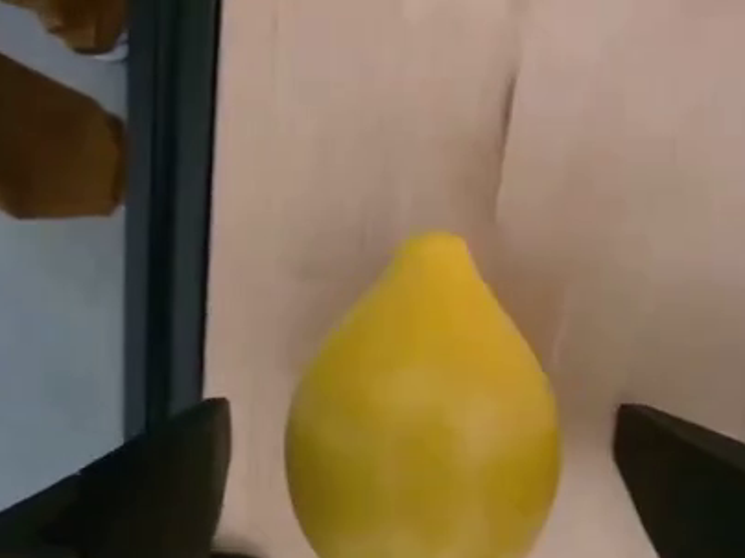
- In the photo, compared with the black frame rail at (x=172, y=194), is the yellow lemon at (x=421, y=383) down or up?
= down
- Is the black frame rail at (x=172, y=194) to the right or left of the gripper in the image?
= left
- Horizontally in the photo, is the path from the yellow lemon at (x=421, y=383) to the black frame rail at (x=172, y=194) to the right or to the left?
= left
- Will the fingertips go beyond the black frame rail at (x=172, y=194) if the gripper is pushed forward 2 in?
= yes
